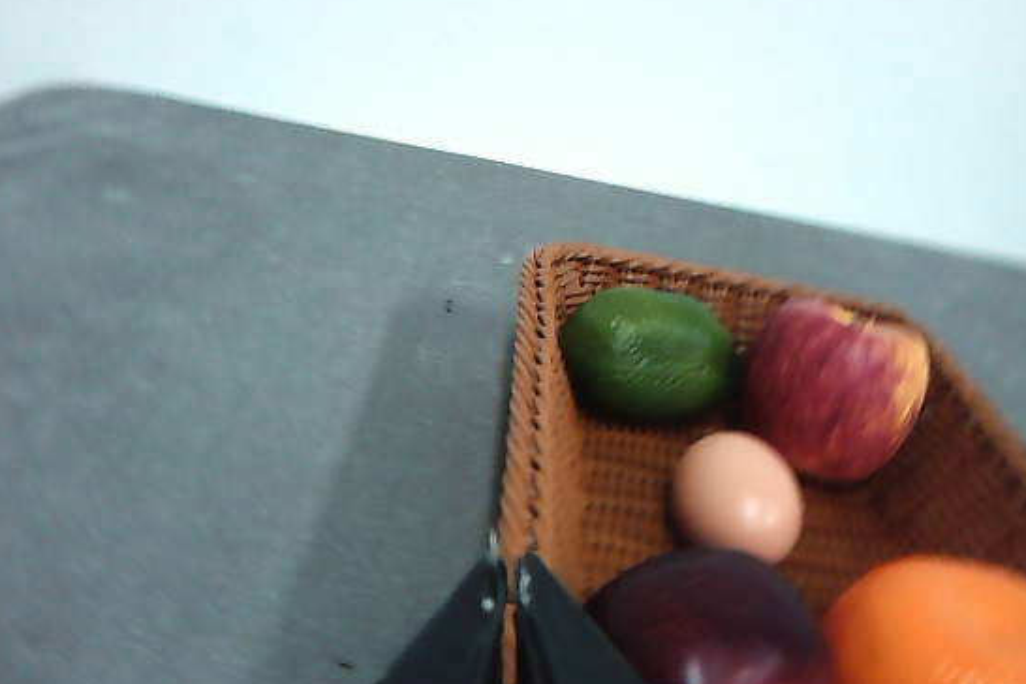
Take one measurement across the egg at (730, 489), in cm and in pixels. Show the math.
Real size ≈ 4.5 cm
Opposite edges: (676, 475), (803, 510)
Size in pixels = √((803 - 676)² + (510 - 475)²) = 132 px
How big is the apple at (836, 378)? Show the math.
Real size ≈ 6.8 cm
Opposite edges: (806, 474), (856, 317)
Size in pixels = √((856 - 806)² + (474 - 317)²) = 165 px
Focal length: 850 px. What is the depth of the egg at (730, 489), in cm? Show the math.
Distance = focal length · real size / size in pixels = 850 · 4.5 / 132 = 29.0 cm
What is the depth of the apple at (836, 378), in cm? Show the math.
Distance = focal length · real size / size in pixels = 850 · 6.8 / 165 = 35.0 cm
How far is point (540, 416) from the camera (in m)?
0.277
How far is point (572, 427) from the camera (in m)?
0.355
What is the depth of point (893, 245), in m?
0.742
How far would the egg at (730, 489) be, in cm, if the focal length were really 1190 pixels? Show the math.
Distance = focal length · real size / size in pixels = 1190 · 4.5 / 132 = 40.6 cm
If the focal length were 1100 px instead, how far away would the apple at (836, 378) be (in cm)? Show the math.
Distance = focal length · real size / size in pixels = 1100 · 6.8 / 165 = 45.3 cm
